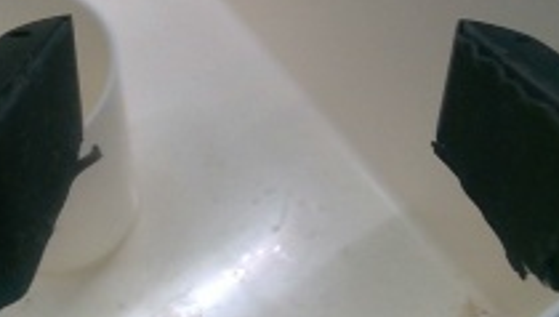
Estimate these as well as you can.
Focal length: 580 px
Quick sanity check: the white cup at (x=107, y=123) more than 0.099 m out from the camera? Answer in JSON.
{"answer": true}

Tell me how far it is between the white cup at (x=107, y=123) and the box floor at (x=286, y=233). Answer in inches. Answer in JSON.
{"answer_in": 4.4}

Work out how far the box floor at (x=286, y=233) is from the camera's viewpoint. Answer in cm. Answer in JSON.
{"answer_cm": 25.8}

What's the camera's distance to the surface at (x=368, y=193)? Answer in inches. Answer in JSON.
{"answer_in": 10.7}

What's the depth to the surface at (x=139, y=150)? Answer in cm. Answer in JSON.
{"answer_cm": 26.9}

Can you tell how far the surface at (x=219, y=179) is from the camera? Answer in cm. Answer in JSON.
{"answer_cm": 26.7}

